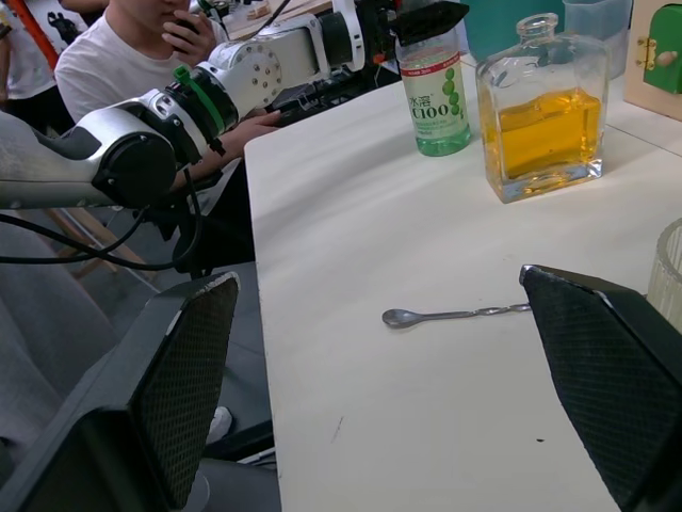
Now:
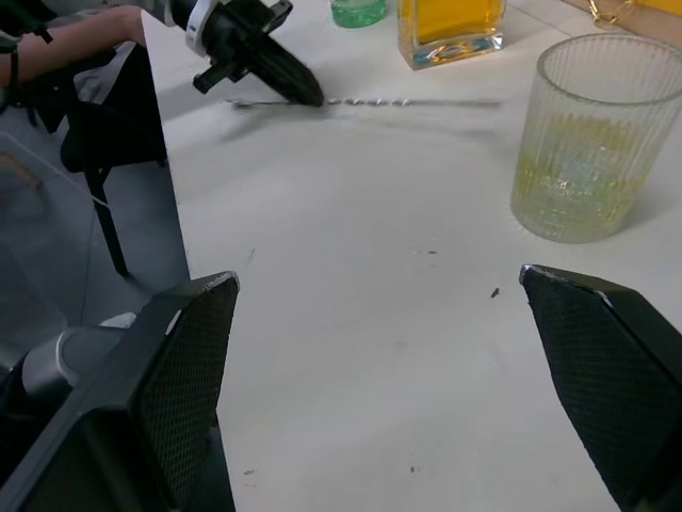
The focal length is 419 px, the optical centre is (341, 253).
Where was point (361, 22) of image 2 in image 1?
[446, 151]
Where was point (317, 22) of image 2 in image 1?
[402, 152]
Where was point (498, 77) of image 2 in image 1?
[601, 209]
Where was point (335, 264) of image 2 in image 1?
[424, 445]
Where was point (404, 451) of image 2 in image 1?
out of view
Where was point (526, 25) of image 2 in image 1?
[628, 145]
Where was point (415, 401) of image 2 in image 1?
out of view
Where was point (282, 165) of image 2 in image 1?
[368, 315]
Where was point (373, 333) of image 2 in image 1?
out of view
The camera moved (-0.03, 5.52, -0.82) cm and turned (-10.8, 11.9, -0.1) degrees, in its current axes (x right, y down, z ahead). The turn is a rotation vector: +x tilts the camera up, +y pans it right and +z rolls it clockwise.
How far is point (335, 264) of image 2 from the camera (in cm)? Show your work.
Match in image 1: (424, 445)
Lens distortion: small
Corrected for the turn = (424, 445) rotated by (10.8, -11.9, 0.1) degrees = (333, 353)
Shift in y = 353 - 264 = 89 px
Pixels from centre = 353 - 253 = 100 px
Depth = (focal length · move down - pixels from centre · move ahead) / shift = (419 · 5.52 - 100 · (-0.82)) / 89 = (2312.88 - (-82)) / 89 = 2394.88 / 89 = 26.9 cm
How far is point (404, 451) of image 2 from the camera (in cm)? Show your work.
Match in image 1: out of view, so can't triangulate
Depth ≈ 18.8 cm
